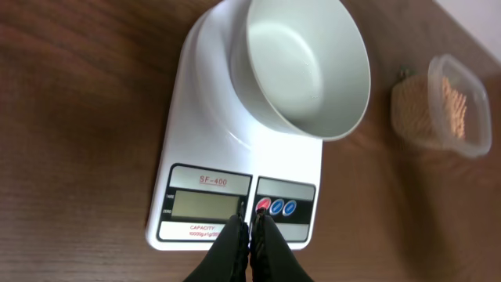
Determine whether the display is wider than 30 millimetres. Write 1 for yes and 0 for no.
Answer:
0
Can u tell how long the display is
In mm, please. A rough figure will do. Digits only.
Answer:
50
